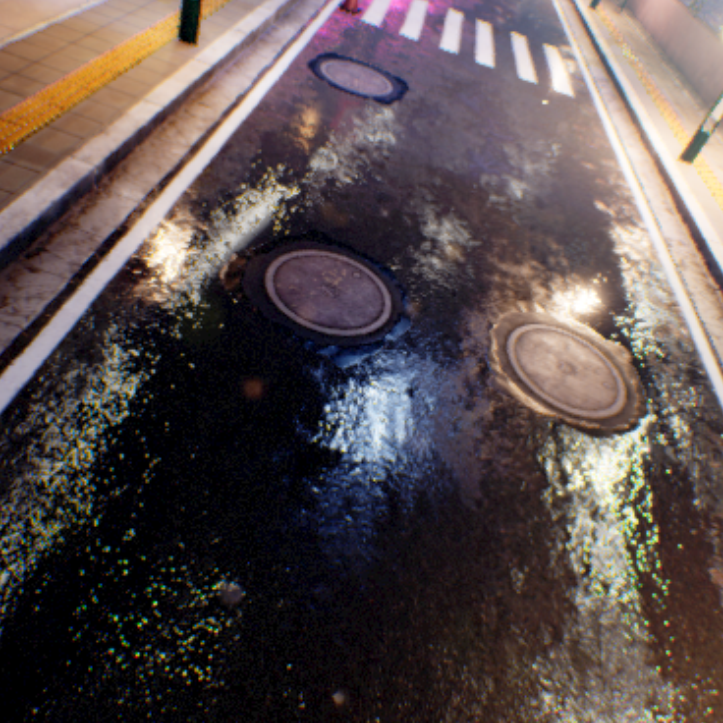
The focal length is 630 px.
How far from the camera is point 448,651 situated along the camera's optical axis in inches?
130

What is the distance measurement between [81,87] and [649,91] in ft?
35.8

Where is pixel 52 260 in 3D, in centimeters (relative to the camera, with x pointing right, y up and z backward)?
(-216, 73, -438)

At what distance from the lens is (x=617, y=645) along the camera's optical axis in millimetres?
3592

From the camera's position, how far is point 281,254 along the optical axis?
5.21 metres

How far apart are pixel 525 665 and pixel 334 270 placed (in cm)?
320

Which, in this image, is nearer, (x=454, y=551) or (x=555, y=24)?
(x=454, y=551)

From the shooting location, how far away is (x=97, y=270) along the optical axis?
14.6 ft

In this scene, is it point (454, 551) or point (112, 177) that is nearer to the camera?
point (454, 551)

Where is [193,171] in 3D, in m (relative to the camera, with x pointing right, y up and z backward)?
(-1.55, 1.78, -5.72)

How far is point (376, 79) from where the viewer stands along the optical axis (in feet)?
28.9

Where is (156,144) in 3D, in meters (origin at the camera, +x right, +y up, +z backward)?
(-1.95, 2.08, -5.83)

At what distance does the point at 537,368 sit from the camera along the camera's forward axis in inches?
202

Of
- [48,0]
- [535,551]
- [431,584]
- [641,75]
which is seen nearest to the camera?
[431,584]

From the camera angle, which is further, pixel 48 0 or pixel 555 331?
pixel 48 0

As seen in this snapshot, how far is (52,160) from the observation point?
4.86 meters

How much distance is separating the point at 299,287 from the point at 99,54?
377 centimetres

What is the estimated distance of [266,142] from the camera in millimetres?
6517

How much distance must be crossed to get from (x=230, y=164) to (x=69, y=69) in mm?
1845

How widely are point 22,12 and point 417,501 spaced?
6715 mm

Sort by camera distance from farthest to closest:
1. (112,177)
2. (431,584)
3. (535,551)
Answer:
(112,177) → (535,551) → (431,584)

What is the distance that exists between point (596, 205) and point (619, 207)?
0.41 metres

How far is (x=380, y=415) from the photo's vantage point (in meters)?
4.27
